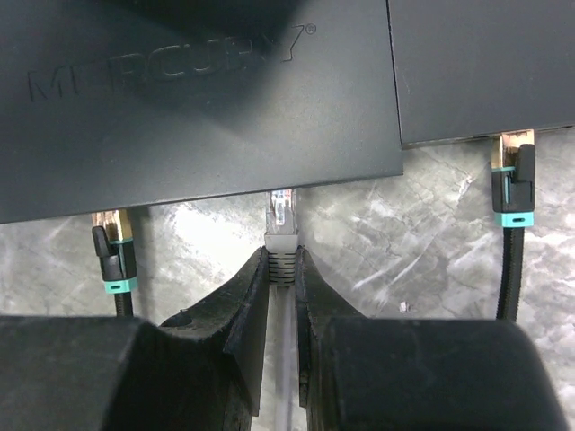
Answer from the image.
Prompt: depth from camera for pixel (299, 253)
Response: It's roughly 13.6cm from the lens.

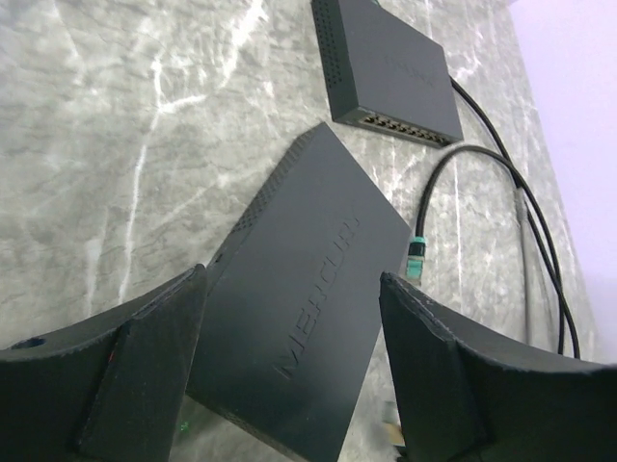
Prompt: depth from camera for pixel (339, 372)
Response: It's roughly 18.9cm from the lens.

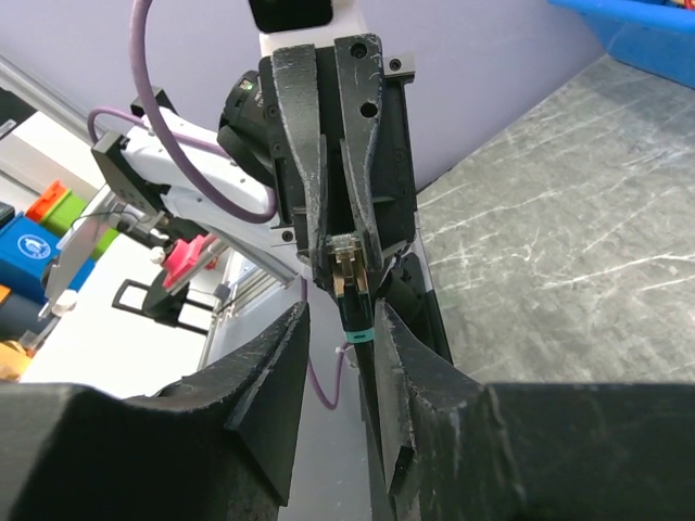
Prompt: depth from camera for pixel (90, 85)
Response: It's roughly 61.4cm from the lens.

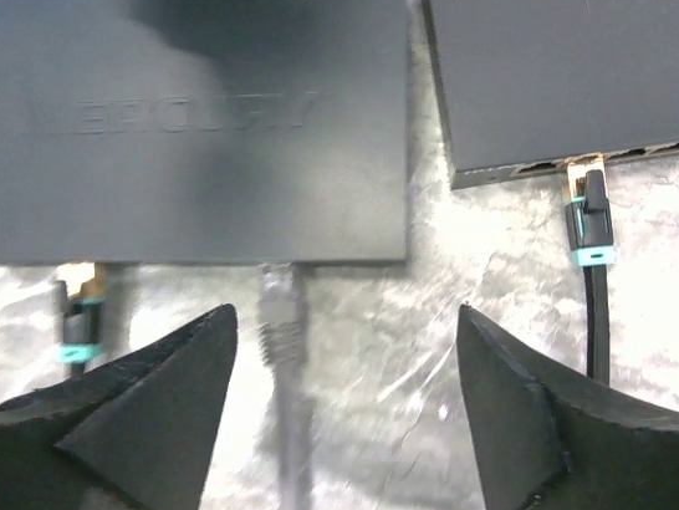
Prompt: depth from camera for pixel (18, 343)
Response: It's roughly 19.4cm from the lens.

